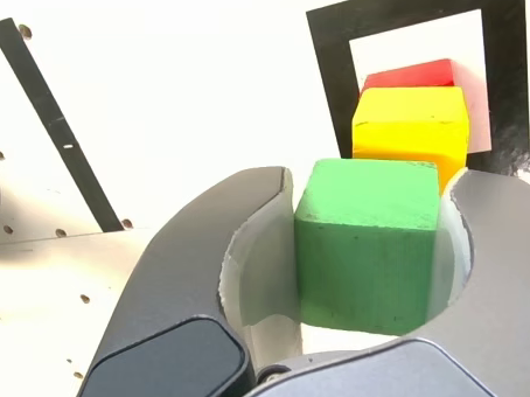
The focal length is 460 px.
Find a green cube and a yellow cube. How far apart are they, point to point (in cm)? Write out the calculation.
Green cube: pixel (368, 271), depth: about 11.4 cm
Yellow cube: pixel (402, 123), depth: about 15.8 cm
Difference across the image: about 5.0 cm
Depth difference = 15.8 - 11.4 = 4.4 cm
Straight-line distance = sqrt(difference across the image^2 + depth difference^2) = sqrt(5.0^2 + 4.4^2) = 6.7 cm
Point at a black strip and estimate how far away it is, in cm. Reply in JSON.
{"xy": [12, 44], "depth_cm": 27.5}
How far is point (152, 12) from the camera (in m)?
0.243
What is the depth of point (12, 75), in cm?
28.6
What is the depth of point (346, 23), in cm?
22.2
